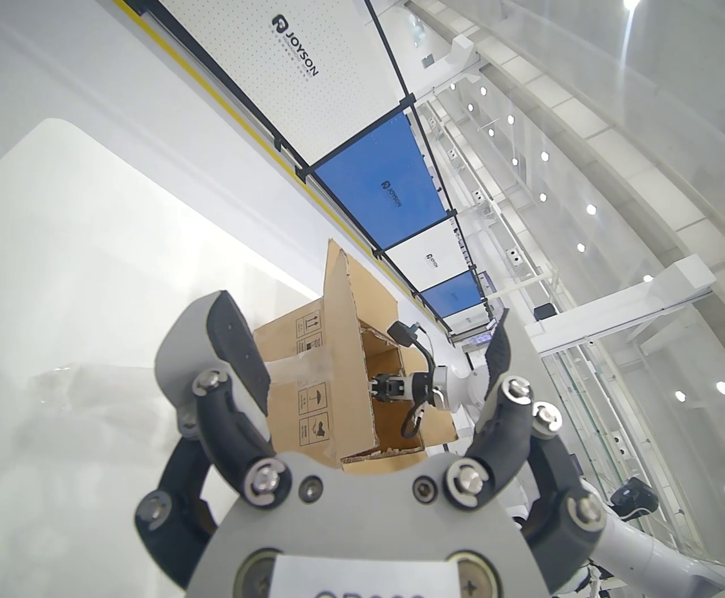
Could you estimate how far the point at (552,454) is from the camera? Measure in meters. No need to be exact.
0.08 meters
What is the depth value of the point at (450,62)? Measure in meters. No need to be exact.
5.45 meters
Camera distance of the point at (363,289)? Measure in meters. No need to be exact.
0.56 meters
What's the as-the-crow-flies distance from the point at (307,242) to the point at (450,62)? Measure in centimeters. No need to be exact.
601 centimeters
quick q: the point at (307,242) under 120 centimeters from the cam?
No
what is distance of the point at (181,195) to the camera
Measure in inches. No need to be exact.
49 inches
